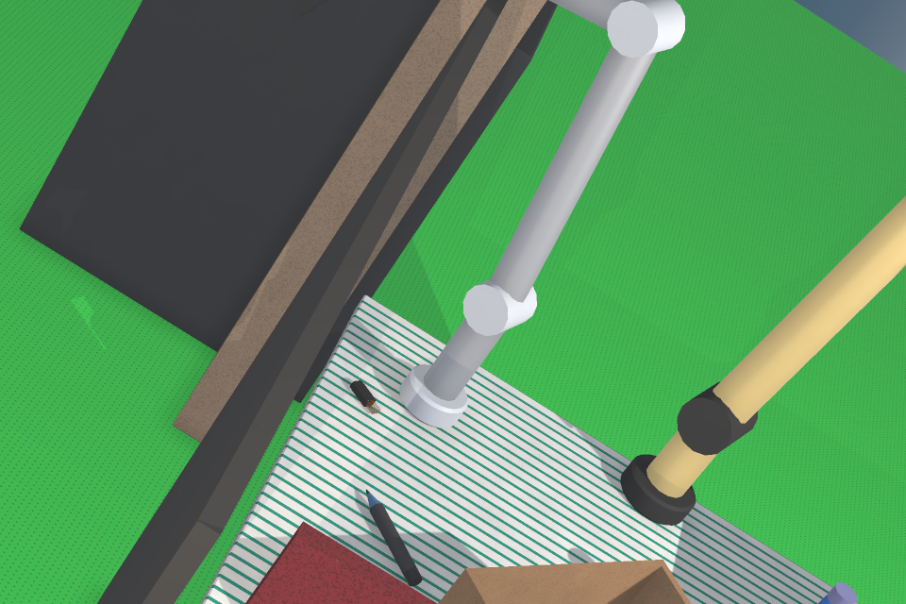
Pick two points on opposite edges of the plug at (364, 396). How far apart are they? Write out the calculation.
True size: about 5.0 cm
Edges: (353, 381), (376, 412)
Apparent size = sqrt((376 - 353)^2 + (412 - 381)^2) = 39 px
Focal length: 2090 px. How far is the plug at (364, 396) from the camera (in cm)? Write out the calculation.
Depth = focal length * true size / apparent size = 2090 * 5.0 / 39 = 267.9 cm
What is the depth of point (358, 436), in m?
2.543
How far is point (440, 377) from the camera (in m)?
2.615
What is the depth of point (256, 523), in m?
2.328
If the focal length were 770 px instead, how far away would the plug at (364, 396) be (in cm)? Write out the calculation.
Depth = focal length * true size / apparent size = 770 * 5.0 / 39 = 98.7 cm
